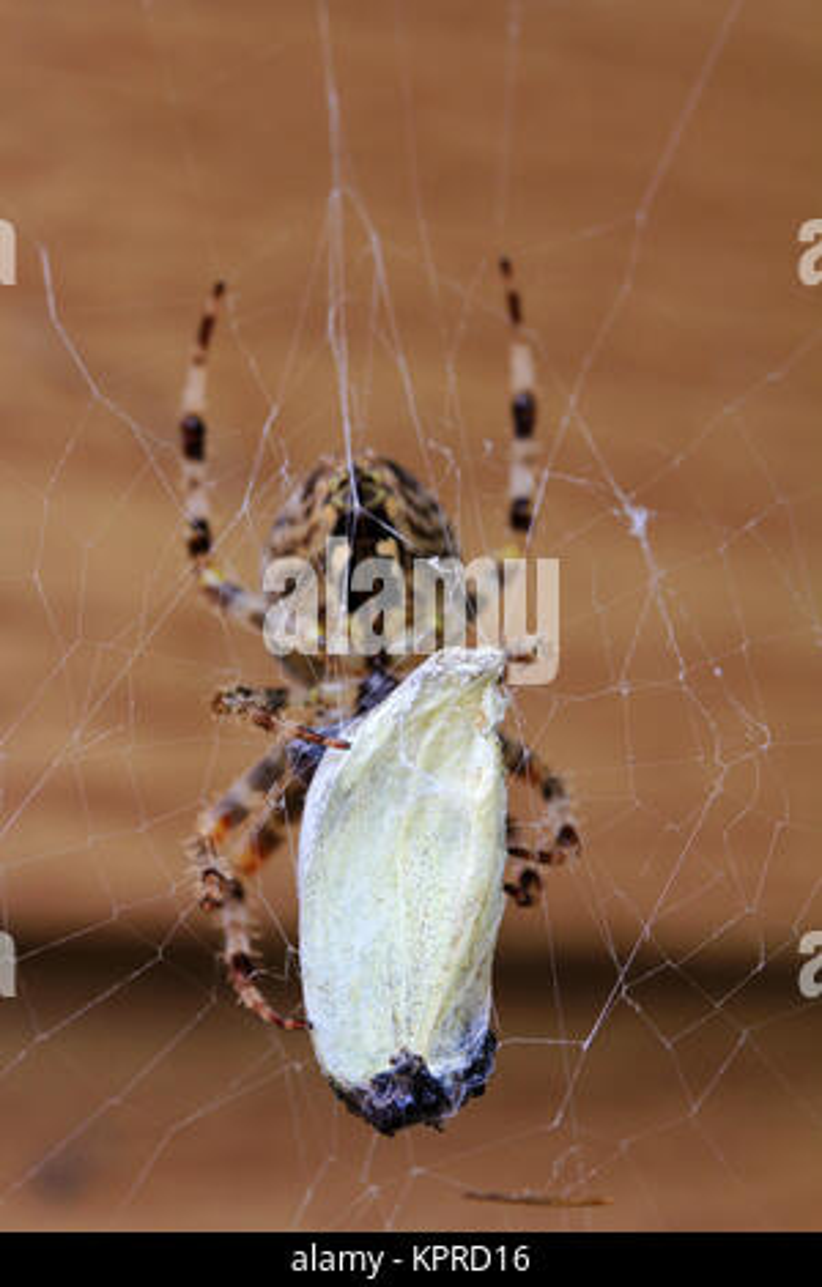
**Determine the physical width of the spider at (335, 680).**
2.1 centimetres

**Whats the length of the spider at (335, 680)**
4.2 centimetres

